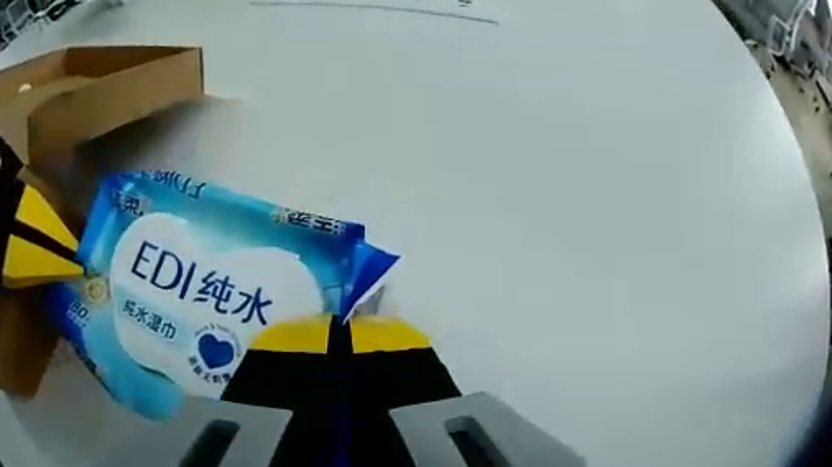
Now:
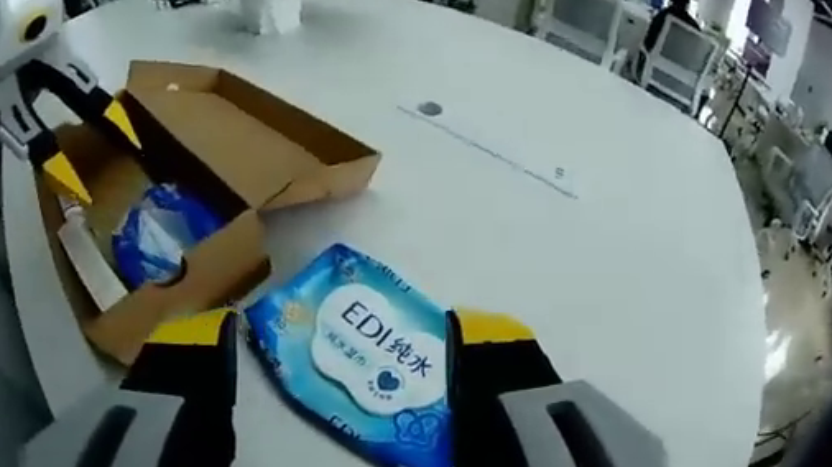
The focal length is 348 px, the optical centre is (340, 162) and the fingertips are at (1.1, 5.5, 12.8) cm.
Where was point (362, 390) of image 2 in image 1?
[187, 376]
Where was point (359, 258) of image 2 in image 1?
[136, 180]
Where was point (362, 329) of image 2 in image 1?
[158, 281]
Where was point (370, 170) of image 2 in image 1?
[193, 72]
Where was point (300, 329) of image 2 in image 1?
[103, 311]
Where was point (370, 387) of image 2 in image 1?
[196, 367]
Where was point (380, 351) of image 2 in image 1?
[189, 304]
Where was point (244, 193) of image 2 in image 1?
[19, 152]
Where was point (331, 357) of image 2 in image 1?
[138, 337]
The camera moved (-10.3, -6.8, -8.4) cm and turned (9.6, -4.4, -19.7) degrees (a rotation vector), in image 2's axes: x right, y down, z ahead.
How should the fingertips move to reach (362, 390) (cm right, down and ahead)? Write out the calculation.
Match in image 1: (187, 376)
Lens distortion: too large to triangulate
Depth: about 19.0 cm
Right of the camera: about 1.4 cm
Down from the camera: about 14.9 cm
Offset = (right, down, depth) - fingertips = (1.4, 14.9, 19.0) - (1.1, 5.5, 12.8) = (0.3, 9.4, 6.2) cm
Is that point where the fingertips would close? no
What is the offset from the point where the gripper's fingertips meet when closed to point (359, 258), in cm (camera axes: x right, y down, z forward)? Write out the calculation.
Match in image 1: (136, 180)
Lens distortion: large, but it mostly cancels out here
Corrected for the turn = (136, 180) rotated by (-9.6, 4.4, 19.7) degrees = (165, 173)
Shift in x = 165 - 359 = -194 px
Pixels from centre = 165 - 340 = -175 px
Depth = (focal length * move right - pixels from centre * move ahead) / shift = (348 * (-10.3) - (-175) * (-8.4)) / (-194) = (-3584.4 - 1470) / (-194) = -5054.4 / (-194) = 26.1 cm
Right of the camera: about 1.5 cm
Down from the camera: about 7.5 cm
Offset = (right, down, depth) - fingertips = (1.5, 7.5, 26.1) - (1.1, 5.5, 12.8) = (0.4, 2.0, 13.3) cm
Is that point where the fingertips would close? no
